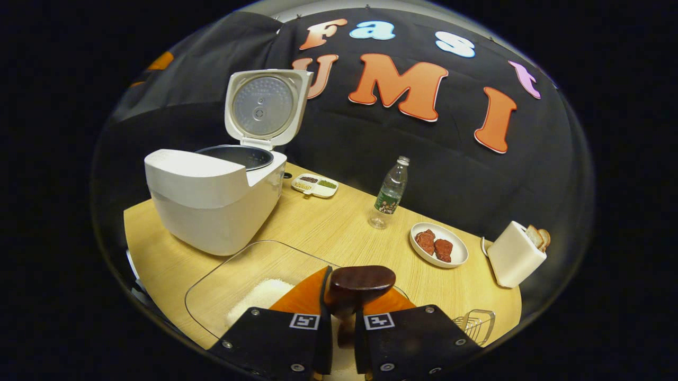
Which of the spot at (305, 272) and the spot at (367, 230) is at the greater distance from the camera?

The spot at (367, 230).

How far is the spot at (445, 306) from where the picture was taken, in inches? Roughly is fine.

Approx. 9 in.

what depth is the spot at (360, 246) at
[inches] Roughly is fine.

Approx. 15 in.

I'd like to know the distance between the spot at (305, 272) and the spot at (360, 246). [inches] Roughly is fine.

Approx. 6 in.

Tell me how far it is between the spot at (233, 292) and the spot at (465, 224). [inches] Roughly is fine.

Approx. 32 in.

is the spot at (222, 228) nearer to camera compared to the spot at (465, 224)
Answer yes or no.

Yes.

